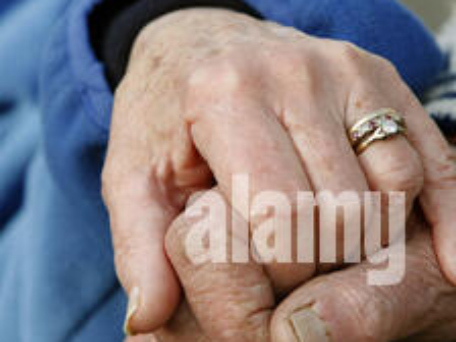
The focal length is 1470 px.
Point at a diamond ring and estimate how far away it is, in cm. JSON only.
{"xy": [375, 129], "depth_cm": 44.2}
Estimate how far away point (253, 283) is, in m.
0.432
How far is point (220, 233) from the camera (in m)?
0.431
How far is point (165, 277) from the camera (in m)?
0.441
